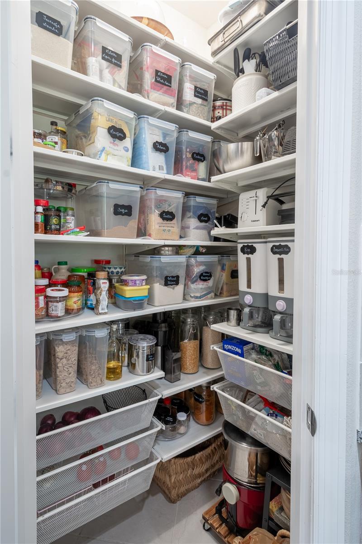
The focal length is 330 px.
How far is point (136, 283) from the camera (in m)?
1.311
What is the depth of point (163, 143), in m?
1.357
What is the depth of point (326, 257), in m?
0.705
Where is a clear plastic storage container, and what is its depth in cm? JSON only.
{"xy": [102, 52], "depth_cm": 117.6}
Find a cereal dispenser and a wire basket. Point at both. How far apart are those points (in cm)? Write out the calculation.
Cereal dispenser: pixel (280, 286), depth ≈ 115.1 cm
Wire basket: pixel (253, 420), depth ≈ 124.4 cm
Gap across the image ≈ 51.4 cm
Depth gap = 124.4 − 115.1 = 9.3 cm
Straight-line distance = √(gap across the image² + depth gap²) = √(51.4² + 9.3²) = 52.2 cm
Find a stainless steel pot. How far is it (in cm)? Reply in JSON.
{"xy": [245, 456], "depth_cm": 128.4}
